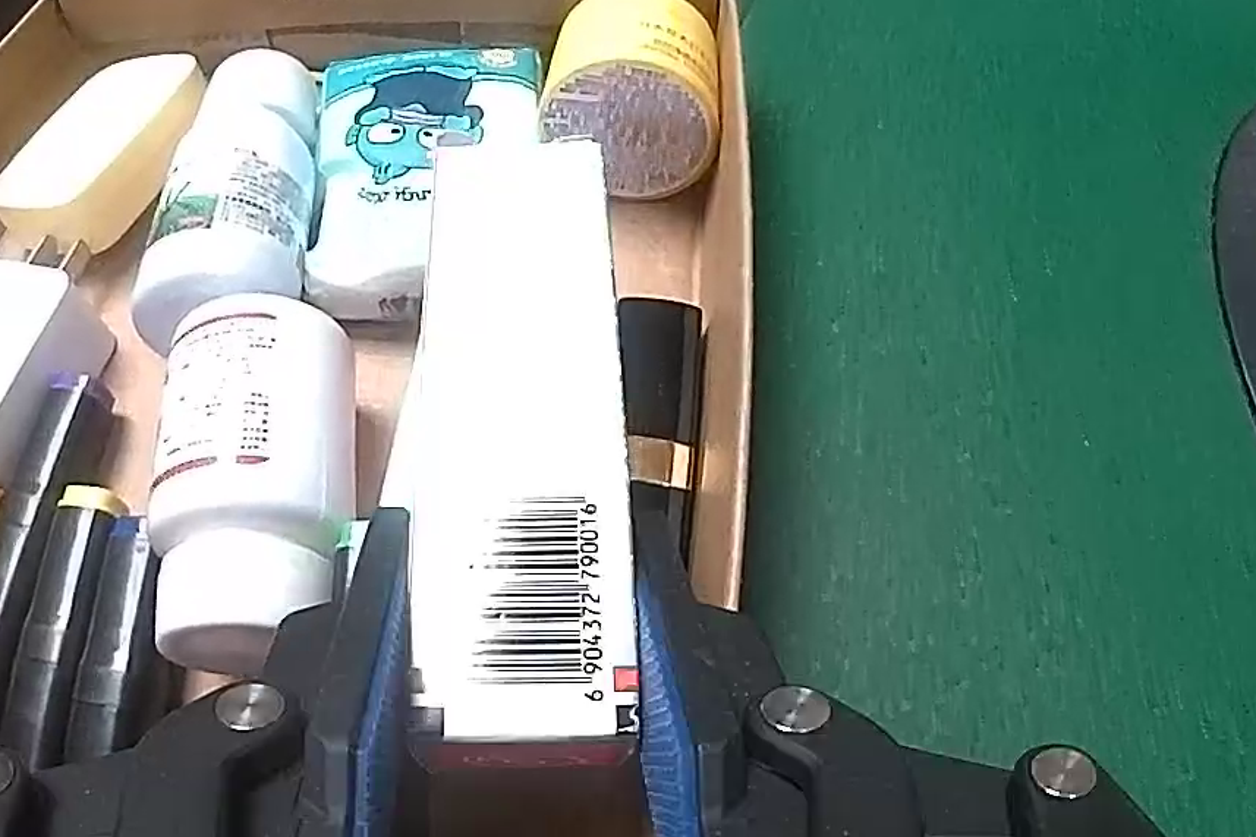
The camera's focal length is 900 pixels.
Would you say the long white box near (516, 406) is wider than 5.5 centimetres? no
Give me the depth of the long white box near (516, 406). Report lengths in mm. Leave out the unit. 113
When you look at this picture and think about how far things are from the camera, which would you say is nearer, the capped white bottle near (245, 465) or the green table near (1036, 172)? capped white bottle
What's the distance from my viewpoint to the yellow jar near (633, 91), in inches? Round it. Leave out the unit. 7
